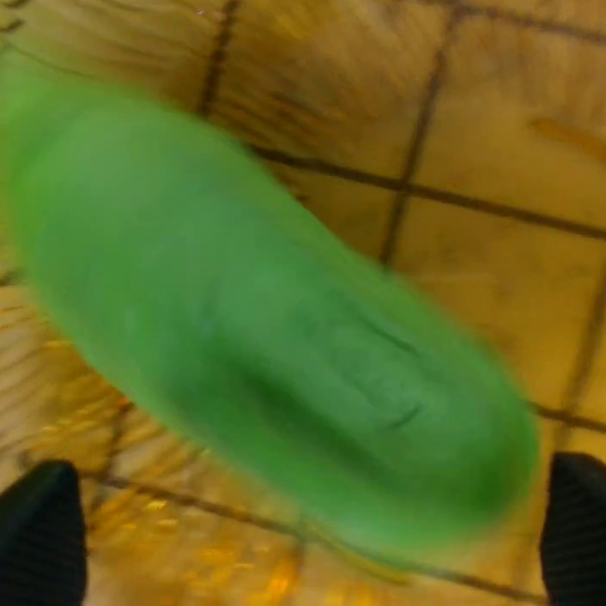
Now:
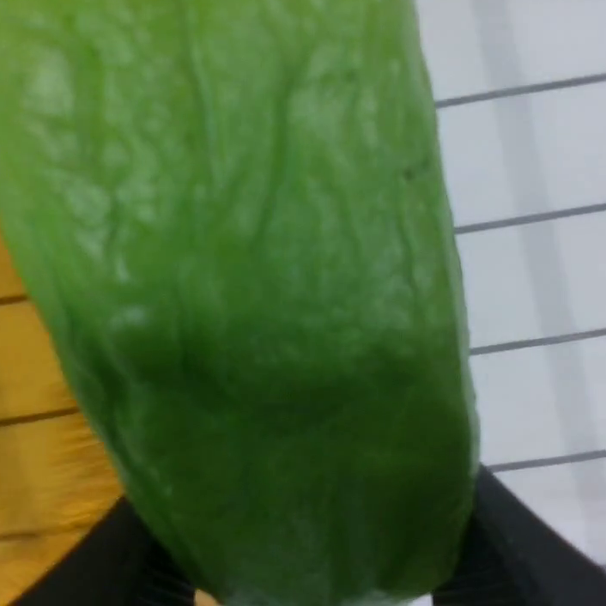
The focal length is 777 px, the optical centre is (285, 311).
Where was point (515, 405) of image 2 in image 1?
out of view
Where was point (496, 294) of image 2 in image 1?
out of view
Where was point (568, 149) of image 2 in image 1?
out of view
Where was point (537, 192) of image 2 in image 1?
out of view
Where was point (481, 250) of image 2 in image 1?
out of view
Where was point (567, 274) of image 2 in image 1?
out of view
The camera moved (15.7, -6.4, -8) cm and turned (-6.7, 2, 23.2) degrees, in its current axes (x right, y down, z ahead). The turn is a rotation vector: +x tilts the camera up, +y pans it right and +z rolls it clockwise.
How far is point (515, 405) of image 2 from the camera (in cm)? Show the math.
In image 1: out of view, so can't triangulate
Depth: about 25.6 cm
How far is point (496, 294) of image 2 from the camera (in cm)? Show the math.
In image 1: out of view, so can't triangulate
Depth: about 25.2 cm
